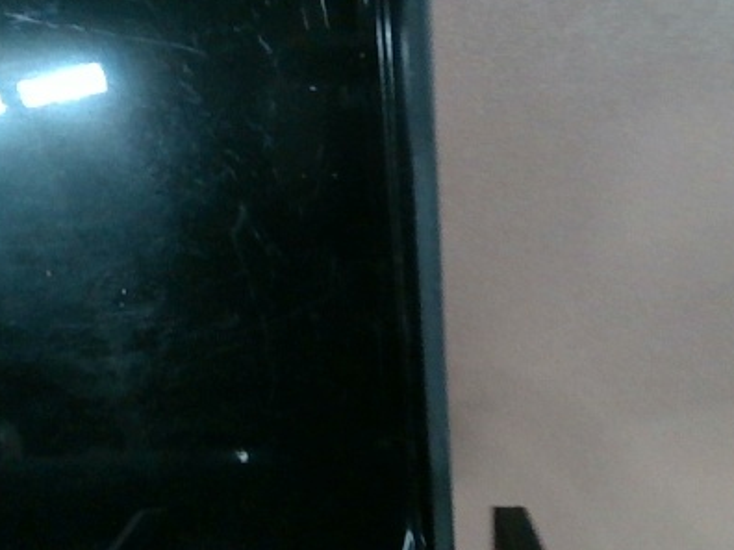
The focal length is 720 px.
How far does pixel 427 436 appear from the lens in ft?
0.414

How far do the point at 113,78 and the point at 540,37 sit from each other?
0.112 metres

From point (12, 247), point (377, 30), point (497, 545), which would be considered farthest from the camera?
point (12, 247)

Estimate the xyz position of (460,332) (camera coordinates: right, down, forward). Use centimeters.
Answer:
(2.6, 1.6, 20.3)

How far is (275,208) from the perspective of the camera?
7.76 inches

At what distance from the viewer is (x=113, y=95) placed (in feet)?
0.624

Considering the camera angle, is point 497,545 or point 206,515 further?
point 206,515

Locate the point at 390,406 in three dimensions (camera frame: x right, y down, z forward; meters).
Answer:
(0.007, 0.039, 0.211)

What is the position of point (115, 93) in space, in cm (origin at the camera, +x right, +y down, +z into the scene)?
(-6.6, -4.8, 19.0)

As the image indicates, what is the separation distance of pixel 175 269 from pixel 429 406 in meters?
0.106

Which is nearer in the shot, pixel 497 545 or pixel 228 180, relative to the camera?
pixel 497 545

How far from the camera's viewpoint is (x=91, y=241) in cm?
20.2

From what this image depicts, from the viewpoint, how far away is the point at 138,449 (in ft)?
0.724

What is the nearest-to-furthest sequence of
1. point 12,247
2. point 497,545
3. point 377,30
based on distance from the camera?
point 497,545 → point 377,30 → point 12,247

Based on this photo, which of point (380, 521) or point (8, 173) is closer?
point (8, 173)

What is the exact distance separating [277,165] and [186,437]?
0.088 m

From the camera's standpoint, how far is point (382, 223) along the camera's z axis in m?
0.196

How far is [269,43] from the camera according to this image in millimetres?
185

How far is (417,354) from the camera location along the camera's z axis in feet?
0.451

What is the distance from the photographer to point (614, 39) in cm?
18.3

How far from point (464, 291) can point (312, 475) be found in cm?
7.3

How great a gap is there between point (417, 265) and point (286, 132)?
0.089 metres

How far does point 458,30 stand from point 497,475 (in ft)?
0.426
